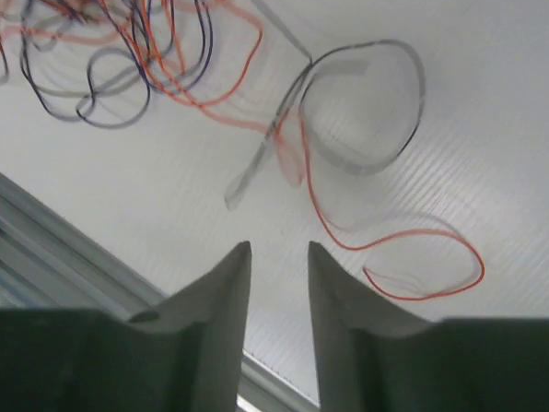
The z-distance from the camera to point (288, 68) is 0.238 metres.
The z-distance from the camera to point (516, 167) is 0.217 metres.
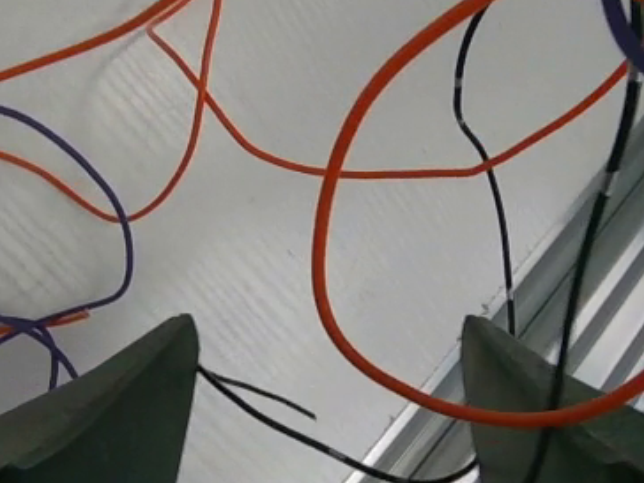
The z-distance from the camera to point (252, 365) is 0.240 metres.
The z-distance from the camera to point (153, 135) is 0.225 metres.
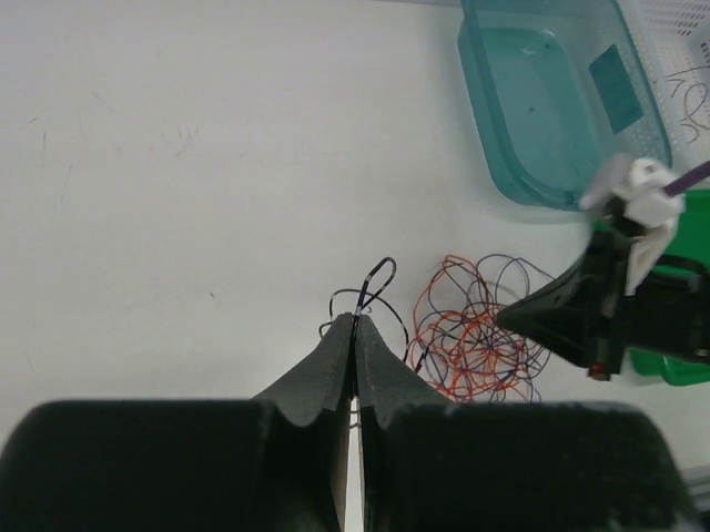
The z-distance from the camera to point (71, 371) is 0.433 metres.
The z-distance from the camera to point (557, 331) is 0.350 metres.
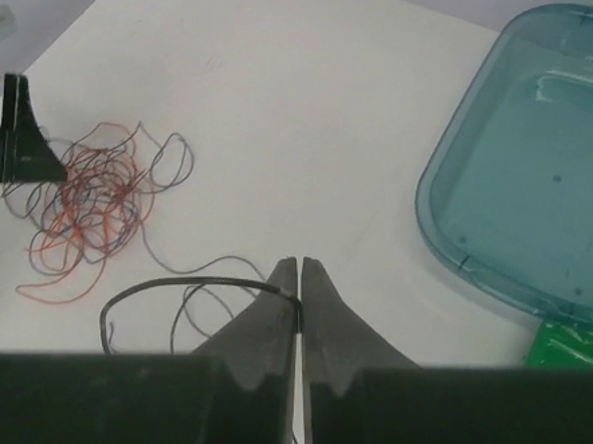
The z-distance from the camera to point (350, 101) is 0.691 metres.
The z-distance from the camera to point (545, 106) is 0.642 metres.
